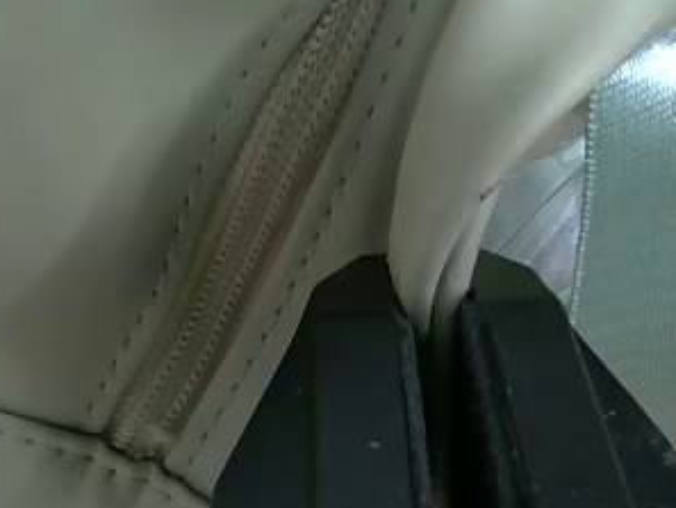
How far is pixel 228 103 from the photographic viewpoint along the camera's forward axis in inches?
3.79

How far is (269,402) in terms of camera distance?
0.069m

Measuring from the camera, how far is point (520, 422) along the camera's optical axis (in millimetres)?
66

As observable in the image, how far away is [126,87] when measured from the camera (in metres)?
0.094

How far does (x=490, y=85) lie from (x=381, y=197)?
0.061ft

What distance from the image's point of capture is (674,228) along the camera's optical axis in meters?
0.117

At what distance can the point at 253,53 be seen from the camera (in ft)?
0.309

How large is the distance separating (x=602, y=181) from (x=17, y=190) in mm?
67

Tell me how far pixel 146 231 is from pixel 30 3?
0.089 ft

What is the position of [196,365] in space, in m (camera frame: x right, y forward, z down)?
(-0.016, 0.105, 0.013)

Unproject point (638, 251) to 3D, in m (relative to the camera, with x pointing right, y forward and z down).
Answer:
(0.039, 0.116, 0.000)

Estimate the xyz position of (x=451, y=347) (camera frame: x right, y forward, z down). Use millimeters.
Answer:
(10, 81, 8)

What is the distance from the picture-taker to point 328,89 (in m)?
0.095

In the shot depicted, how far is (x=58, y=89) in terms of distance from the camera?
0.308 feet

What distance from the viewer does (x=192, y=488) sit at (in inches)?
4.19

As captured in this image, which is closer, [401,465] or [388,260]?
[401,465]

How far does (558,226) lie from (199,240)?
43 mm

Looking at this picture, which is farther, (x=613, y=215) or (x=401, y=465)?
(x=613, y=215)

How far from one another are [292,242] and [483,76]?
3.0 cm

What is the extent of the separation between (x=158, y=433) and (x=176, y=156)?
34 mm

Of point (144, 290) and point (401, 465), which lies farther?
point (144, 290)
